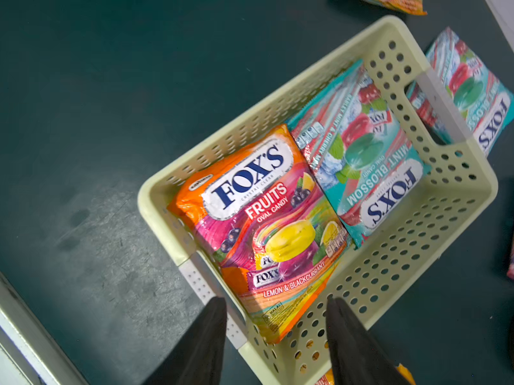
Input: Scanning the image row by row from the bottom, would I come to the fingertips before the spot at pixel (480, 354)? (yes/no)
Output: no
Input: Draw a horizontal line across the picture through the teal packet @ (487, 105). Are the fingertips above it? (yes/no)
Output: no
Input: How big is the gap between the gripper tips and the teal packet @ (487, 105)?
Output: 37.9 cm
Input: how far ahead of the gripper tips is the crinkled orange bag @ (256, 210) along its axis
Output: 9.3 cm
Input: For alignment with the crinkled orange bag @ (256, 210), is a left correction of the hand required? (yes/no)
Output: yes
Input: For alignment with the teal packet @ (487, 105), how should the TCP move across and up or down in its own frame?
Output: right by 28.5 cm / up by 5.2 cm
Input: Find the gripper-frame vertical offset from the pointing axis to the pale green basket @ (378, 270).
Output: down by 10.3 cm
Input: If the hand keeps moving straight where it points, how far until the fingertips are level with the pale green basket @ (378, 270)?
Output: 12.2 cm
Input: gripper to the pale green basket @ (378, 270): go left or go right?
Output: right
